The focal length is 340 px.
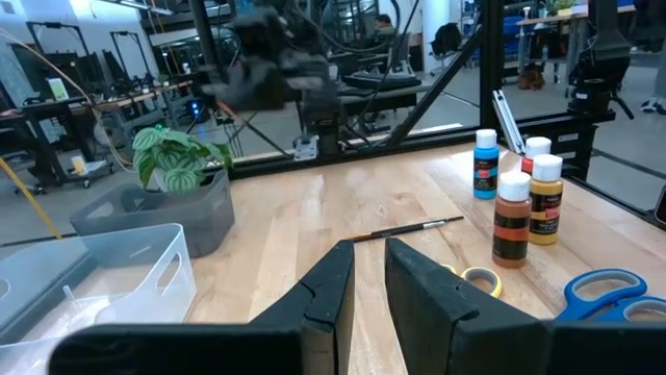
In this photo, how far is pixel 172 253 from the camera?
12.98 inches

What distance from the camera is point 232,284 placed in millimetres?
403

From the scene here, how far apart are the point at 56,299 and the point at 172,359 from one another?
497 mm

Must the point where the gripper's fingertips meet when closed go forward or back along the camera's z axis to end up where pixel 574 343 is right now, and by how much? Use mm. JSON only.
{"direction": "back", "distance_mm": 75}

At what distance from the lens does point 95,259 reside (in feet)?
1.393

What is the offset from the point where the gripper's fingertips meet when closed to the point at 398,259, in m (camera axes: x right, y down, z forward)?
(0.006, -0.001, -0.021)

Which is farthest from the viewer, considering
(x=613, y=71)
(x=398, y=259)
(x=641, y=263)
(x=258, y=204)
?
(x=613, y=71)

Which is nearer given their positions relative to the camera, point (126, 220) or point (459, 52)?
point (126, 220)

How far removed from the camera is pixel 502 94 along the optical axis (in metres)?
0.699

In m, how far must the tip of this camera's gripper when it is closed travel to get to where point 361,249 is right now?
0.324

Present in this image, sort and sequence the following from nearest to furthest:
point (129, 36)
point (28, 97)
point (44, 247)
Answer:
point (44, 247)
point (28, 97)
point (129, 36)

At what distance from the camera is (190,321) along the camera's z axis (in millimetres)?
353

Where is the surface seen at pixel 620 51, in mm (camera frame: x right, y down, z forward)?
(575, -282, 673)

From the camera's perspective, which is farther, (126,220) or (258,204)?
(258,204)

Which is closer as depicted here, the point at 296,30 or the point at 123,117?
the point at 296,30

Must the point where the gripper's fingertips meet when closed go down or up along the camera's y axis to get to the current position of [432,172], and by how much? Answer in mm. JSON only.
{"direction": "up", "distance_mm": 54}

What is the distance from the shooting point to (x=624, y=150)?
230.2cm

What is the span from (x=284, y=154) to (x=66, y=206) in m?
3.256

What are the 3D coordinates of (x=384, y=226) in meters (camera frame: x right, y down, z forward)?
(0.068, 0.049, 0.472)

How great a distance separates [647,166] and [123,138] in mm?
4389

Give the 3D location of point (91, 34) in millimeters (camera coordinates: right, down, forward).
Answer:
(-2675, -1707, 3641)

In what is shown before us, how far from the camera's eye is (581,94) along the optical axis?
0.736 meters

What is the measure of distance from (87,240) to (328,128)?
48.9cm

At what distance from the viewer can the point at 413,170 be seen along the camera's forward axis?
0.650m

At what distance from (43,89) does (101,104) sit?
0.652m

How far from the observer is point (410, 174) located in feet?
2.069

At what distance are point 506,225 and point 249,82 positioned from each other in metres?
0.323
